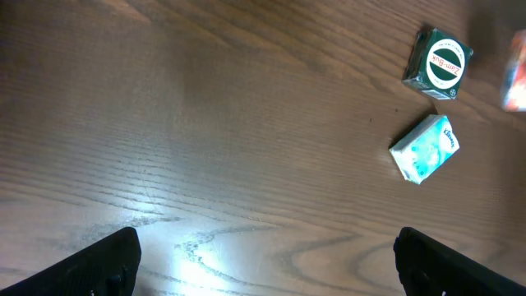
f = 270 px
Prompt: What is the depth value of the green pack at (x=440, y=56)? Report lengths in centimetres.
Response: 30.4 cm

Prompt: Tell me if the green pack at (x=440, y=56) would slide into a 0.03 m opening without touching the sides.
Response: no

